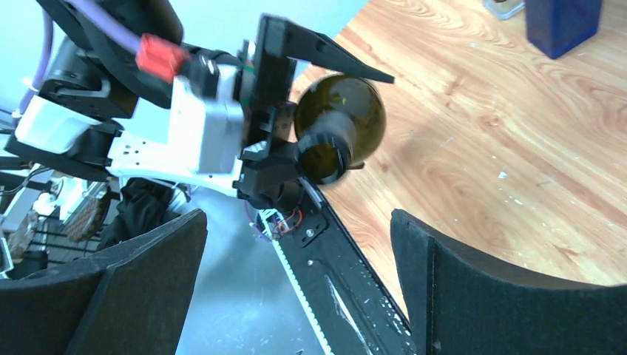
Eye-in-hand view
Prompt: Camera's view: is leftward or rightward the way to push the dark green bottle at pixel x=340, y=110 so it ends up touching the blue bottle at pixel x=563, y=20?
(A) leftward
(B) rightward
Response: B

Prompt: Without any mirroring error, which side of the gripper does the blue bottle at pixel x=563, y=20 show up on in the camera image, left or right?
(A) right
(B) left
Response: A

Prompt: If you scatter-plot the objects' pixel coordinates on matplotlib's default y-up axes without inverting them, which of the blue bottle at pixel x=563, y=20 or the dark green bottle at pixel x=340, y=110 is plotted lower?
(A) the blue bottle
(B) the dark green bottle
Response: A

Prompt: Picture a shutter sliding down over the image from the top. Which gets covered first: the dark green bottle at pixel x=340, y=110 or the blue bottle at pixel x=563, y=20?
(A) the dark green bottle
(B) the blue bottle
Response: B

